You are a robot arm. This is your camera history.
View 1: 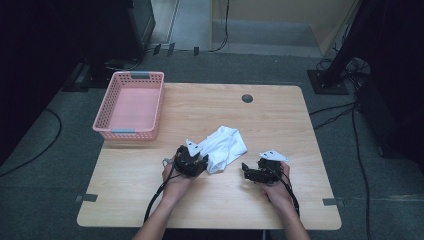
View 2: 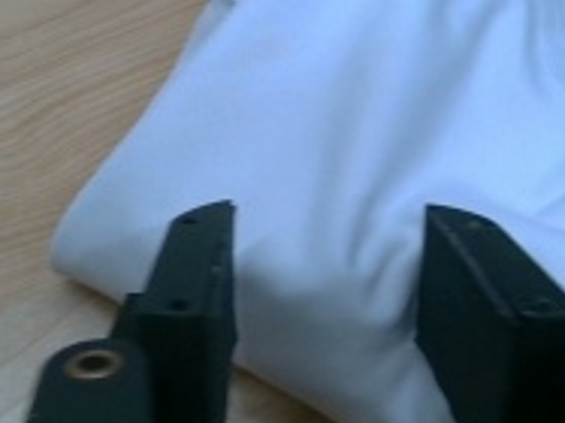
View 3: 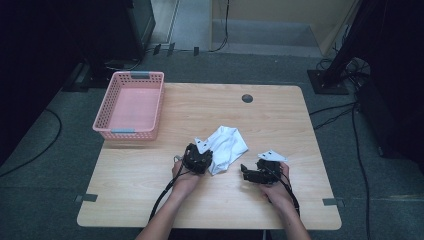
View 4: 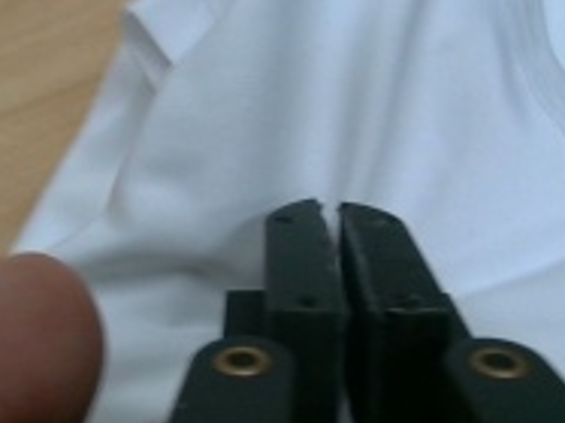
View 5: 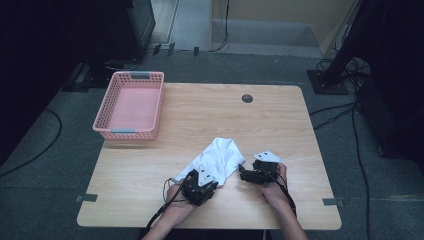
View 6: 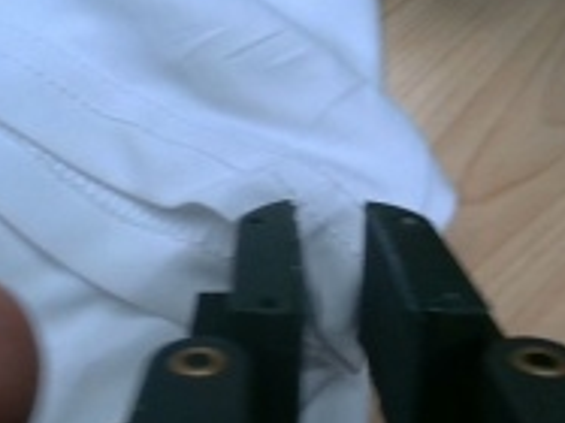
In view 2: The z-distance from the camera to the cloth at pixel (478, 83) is 13.8 centimeters.
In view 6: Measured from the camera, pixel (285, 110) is 11.9 centimeters away.
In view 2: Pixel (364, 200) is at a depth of 10.1 centimeters.
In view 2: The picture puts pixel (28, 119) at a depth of 16.8 centimeters.
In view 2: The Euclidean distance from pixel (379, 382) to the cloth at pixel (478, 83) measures 7.0 centimeters.
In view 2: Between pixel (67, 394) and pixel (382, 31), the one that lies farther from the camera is pixel (382, 31).
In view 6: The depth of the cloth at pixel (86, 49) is 11.8 centimeters.
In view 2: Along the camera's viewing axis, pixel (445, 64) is 13.4 centimeters out.
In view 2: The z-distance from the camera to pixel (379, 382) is 9.9 centimeters.
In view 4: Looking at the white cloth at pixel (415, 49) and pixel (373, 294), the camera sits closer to pixel (373, 294).
